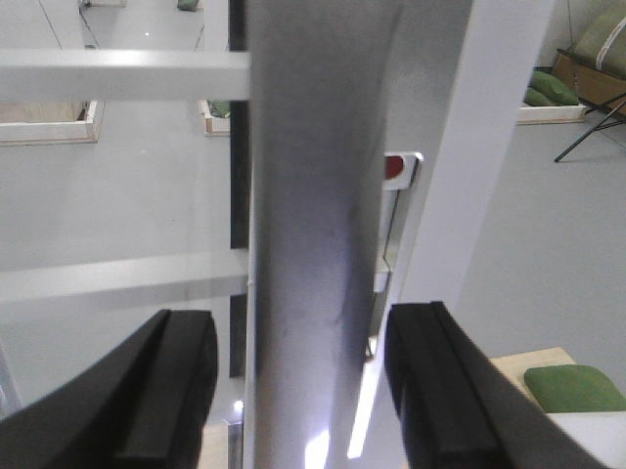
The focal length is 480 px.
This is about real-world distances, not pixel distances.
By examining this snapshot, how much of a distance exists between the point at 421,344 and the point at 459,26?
0.11 metres

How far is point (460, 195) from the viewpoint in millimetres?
200

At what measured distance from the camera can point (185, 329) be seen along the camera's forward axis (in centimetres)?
10.4

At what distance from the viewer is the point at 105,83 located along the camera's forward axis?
181 mm

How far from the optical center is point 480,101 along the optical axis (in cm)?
17.2

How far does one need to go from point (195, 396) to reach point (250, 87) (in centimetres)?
5.9

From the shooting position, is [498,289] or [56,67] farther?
[498,289]

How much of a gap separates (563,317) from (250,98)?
5.325 ft

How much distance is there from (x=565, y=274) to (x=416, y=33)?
1703mm

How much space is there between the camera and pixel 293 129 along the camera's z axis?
0.09 m

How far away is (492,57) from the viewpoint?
0.531ft

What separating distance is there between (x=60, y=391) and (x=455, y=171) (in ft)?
0.51

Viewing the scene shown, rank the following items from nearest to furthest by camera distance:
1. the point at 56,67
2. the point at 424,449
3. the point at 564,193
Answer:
the point at 424,449 < the point at 56,67 < the point at 564,193

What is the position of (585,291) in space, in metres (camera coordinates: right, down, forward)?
(0.885, 0.256, 1.567)

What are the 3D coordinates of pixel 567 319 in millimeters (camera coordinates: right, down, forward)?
(775, 321, 1465)

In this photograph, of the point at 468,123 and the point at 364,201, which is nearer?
the point at 364,201

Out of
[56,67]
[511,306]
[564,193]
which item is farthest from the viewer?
[564,193]

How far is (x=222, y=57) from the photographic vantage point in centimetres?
19.9

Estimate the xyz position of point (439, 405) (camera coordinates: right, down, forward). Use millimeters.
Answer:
(22, 33, 82)

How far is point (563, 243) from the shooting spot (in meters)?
1.79

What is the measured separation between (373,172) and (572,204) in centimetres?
221.2

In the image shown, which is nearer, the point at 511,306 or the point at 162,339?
the point at 162,339

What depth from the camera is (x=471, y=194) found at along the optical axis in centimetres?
20.1
